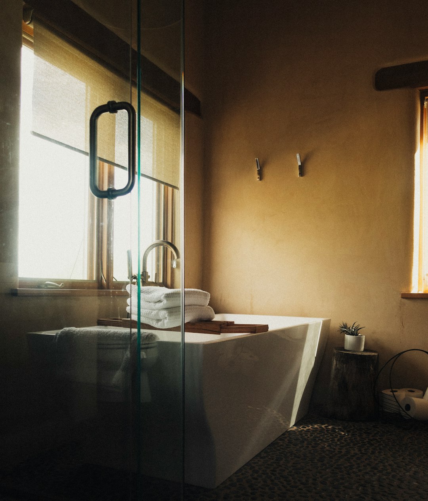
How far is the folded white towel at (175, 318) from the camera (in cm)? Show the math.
Opposite edges: (131, 317), (215, 316)
Real span ≈ 22.8 cm
Apparent span = sqrt((215 - 131)^2 + (317 - 316)^2) = 84 px
Focal length ≈ 450 px
Distance from the camera = focal length * real span / apparent span = 450 * 22.8 / 84 = 122.1 cm
